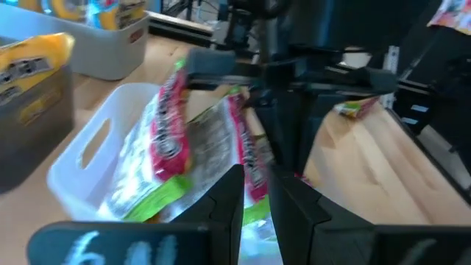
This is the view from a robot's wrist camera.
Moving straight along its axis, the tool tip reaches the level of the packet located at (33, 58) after 11.0 centimetres.
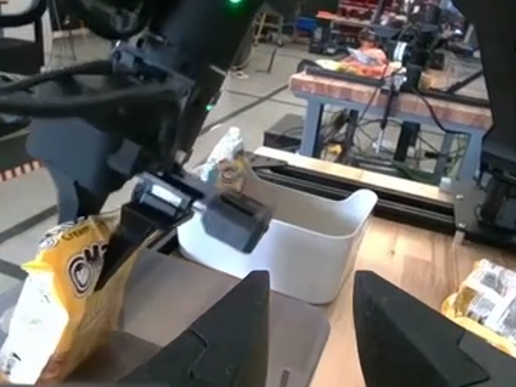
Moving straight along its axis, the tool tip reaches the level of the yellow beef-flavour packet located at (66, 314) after 13.7 centimetres.
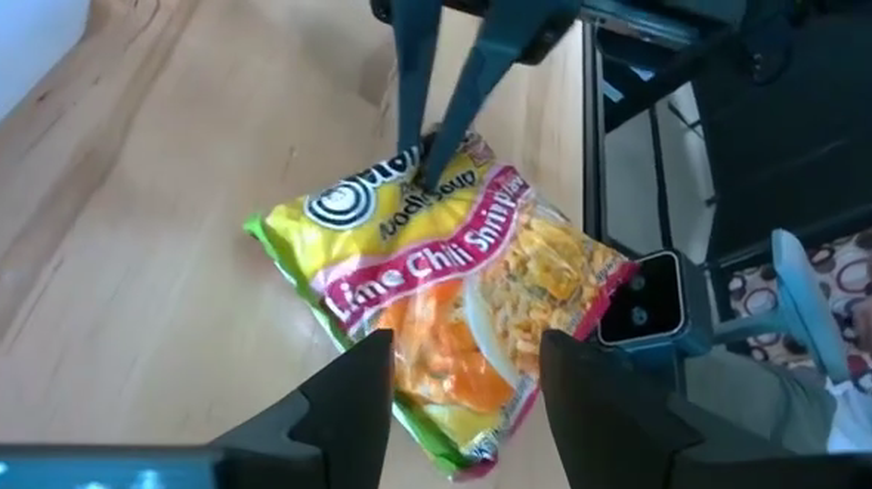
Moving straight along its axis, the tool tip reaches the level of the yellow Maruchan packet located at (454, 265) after 5.6 centimetres.
